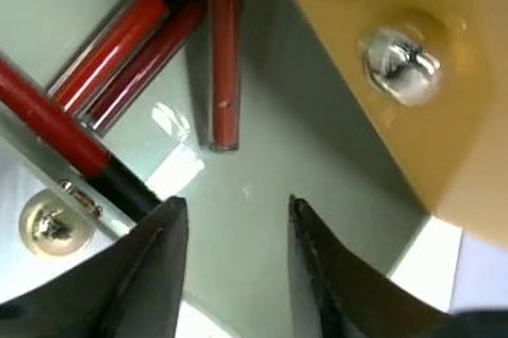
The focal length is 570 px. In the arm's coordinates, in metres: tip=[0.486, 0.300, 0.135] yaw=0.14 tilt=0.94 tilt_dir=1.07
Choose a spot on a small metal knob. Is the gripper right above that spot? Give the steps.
Small metal knob: pixel (399, 67)
Where the gripper would land: (127, 169)
Gap right in the image ≈ 0.028 m
Gap up in the image ≈ 0.039 m
Image right, in the arm's axes = (cos(yaw), sin(yaw)) = (cos(0.14), sin(0.14)) = (0.990, 0.140)
Image up, in the arm's axes = (-sin(yaw), cos(yaw)) = (-0.140, 0.990)
Move = gap right × image right + gap up × image up = 0.028 × (0.990, 0.140) + 0.039 × (-0.140, 0.990) = (0.022, 0.043) m
Target = tip + move = (0.486, 0.300) + (0.022, 0.043) = (0.508, 0.343) m
Distance to move = √(0.022² + 0.043²) = 0.048 m
Lined up (within 0.02 m)? 0.048 ≥ 0.02, so no
